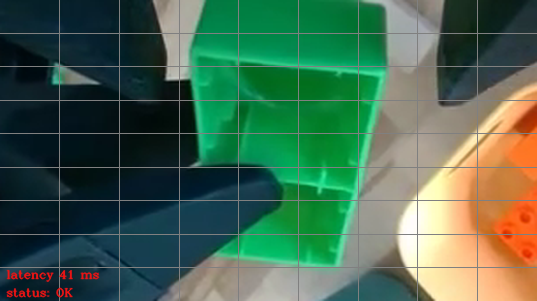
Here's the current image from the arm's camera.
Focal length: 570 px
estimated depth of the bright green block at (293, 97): 14 cm
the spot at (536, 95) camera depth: 28 cm
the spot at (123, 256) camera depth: 13 cm
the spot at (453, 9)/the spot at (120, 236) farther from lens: The spot at (120, 236)
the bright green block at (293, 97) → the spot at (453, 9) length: 5 cm
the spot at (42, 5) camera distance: 8 cm
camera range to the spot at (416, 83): 36 cm
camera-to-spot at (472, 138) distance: 26 cm
